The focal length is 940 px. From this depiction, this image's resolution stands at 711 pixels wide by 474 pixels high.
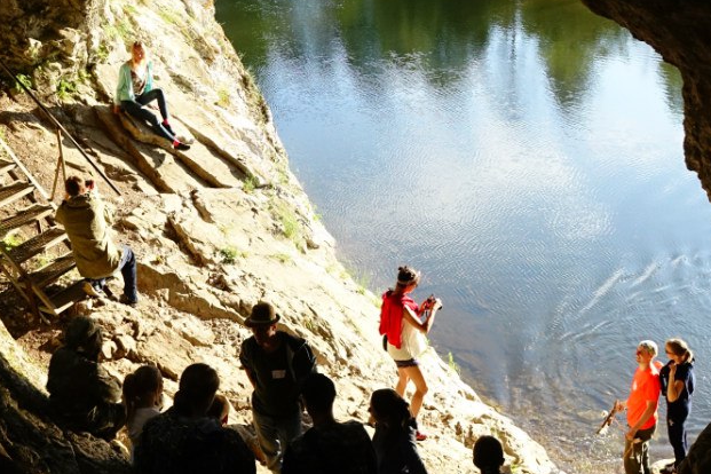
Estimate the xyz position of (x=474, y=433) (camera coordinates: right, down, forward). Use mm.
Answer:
(1094, 1806, 8774)

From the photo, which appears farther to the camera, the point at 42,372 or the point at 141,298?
the point at 141,298

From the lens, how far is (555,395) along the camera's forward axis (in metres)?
11.9

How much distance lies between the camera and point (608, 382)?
1208cm

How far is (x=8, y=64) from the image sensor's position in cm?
1044

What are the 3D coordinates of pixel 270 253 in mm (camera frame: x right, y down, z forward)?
(-939, 179, 10343)

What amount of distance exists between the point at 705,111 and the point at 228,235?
6.19 metres

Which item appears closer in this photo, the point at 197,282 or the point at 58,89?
the point at 197,282

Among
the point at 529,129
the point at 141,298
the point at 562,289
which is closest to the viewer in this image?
the point at 141,298

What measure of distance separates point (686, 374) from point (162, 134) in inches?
248

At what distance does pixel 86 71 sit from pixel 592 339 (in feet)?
24.9

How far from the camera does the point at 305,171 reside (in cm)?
1778

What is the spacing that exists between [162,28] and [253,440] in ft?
28.2

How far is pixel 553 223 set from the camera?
52.0 feet

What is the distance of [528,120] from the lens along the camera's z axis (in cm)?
1935

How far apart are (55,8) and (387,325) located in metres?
5.70

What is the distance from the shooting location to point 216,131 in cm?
1215

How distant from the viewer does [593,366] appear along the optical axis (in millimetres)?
12425

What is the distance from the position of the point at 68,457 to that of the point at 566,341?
9.19 meters

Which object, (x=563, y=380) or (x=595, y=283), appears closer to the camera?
(x=563, y=380)

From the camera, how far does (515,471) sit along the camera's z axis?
27.3 ft

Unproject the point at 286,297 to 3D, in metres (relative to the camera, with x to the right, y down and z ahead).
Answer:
(-0.69, 0.60, 9.36)

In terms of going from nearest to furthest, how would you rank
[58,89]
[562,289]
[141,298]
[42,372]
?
[42,372] < [141,298] < [58,89] < [562,289]
